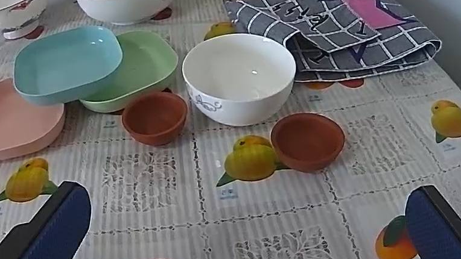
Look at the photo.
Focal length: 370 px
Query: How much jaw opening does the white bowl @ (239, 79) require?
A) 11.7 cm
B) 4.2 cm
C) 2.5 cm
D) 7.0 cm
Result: A
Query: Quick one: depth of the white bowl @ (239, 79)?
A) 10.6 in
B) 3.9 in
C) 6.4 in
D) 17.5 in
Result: D
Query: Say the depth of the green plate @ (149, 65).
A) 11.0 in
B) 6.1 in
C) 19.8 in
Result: C
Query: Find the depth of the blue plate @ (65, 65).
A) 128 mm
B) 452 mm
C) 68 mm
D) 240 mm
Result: B
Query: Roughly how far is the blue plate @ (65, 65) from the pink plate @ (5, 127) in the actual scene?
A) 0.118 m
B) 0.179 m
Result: A
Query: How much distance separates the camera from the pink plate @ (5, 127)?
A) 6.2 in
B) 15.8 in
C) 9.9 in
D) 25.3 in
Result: B
